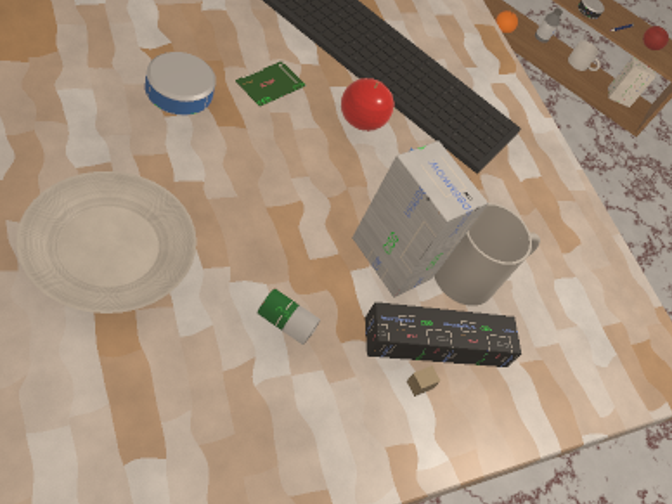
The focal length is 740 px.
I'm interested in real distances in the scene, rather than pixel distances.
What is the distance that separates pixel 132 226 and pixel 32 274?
0.118 metres

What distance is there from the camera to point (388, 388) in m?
0.821

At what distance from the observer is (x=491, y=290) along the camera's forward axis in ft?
2.897

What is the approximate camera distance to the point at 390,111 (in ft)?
3.237

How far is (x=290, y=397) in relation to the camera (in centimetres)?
78.5

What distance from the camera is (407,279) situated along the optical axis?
0.853m

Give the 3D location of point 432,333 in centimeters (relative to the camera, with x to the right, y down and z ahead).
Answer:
(10.7, 9.0, 82.7)

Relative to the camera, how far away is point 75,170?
859mm

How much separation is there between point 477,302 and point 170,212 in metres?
0.379

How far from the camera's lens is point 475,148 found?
1045 mm

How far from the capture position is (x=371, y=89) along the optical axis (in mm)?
971

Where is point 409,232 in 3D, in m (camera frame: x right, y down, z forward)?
(0.081, -0.021, 0.813)

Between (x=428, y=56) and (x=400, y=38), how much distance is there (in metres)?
0.051

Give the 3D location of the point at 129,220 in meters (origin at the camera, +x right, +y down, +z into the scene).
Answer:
(-0.228, -0.035, 0.838)

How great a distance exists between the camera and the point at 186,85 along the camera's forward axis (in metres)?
0.926
